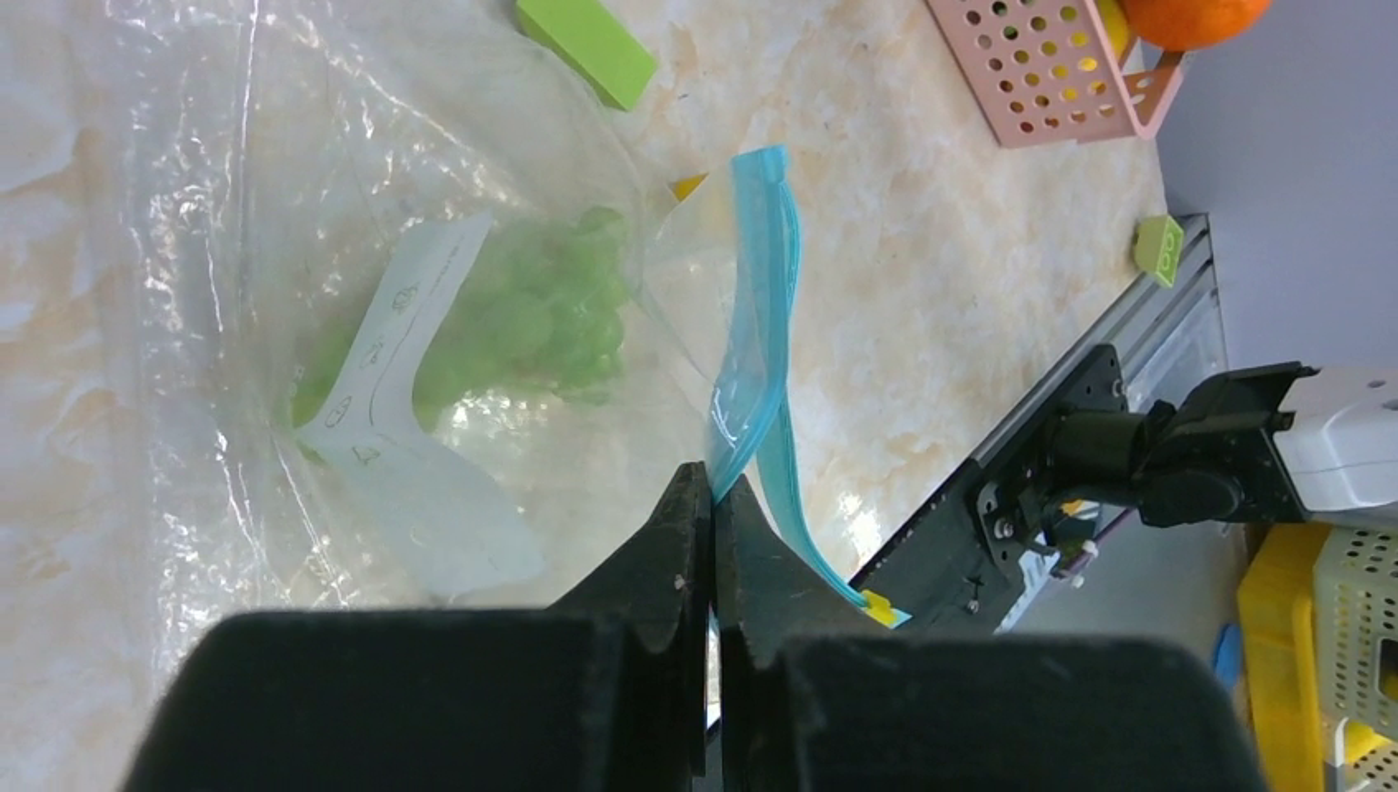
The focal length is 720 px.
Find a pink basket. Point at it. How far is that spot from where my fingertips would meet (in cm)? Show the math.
Where the fingertips would meet: at (710, 489), depth ≈ 14.9 cm
Pink basket: at (1055, 91), depth ≈ 38.5 cm
Ahead = object depth − fingertip depth = 38.5 − 14.9 = 23.6 cm
Right of the fingertips ≈ 18.8 cm
Down from the fingertips ≈ -18.5 cm
Distance = √(ahead² + right² + down²) = √(23.6² + 18.8² + (-18.5)²) = 35.4 cm
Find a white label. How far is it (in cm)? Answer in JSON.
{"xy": [459, 537], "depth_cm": 25.9}
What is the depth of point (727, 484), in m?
0.13
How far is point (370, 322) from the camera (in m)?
0.23
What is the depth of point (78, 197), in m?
0.19
